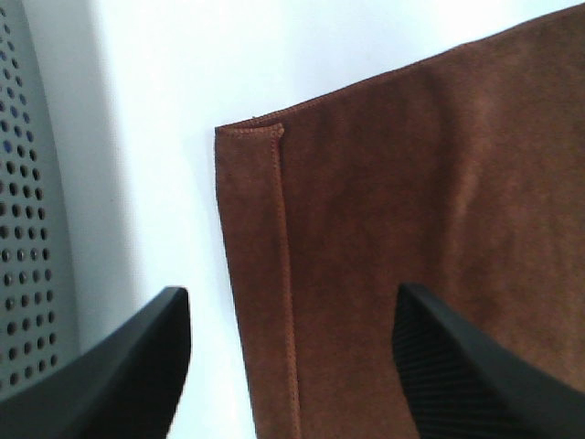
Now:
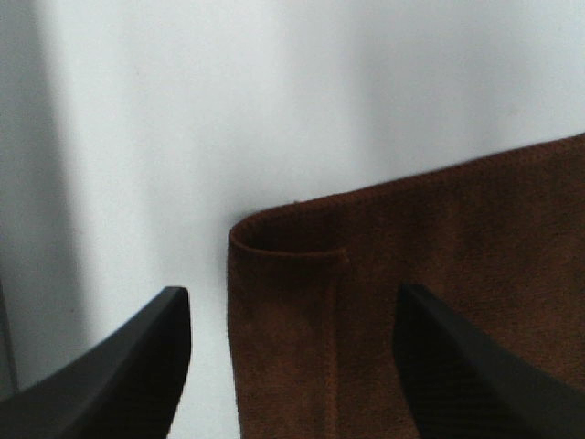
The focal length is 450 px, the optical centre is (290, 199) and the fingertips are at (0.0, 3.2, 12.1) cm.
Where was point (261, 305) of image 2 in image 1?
[235, 169]
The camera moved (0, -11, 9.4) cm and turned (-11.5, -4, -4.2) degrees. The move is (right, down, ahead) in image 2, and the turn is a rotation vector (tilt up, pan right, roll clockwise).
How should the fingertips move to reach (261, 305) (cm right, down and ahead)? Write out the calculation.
Match in image 1: (235, 169)
Lens distortion: small
Without the rotation = (235, 169) rotated by (11.5, 4, 4.2) degrees = (271, 73)
Disparity in y = 73 - 305 = -232 px
Pixels from centre = 73 - 199 = -126 px
Depth = (focal length * move down - pixels from centre * move ahead) / disparity = (450 * (-11) - (-126) * 9.4) / (-232) = (-4950 - (-1184.4)) / (-232) = -3765.6 / (-232) = 16.2 cm
Right of the camera = (x - centre x) * depth / focal length = (261 - 290) * 16.2 / 450 = -1.0 cm
Down from the camera = (y - centre y) * depth / focal length = (305 - 199) * 16.2 / 450 = 3.8 cm
Offset = (right, down, depth) - fingertips = (-1.0, 3.8, 16.2) - (0.0, 3.2, 12.1) = (-1.0, 0.6, 4.1) cm
If I closed now, would that point be between the fingertips? no
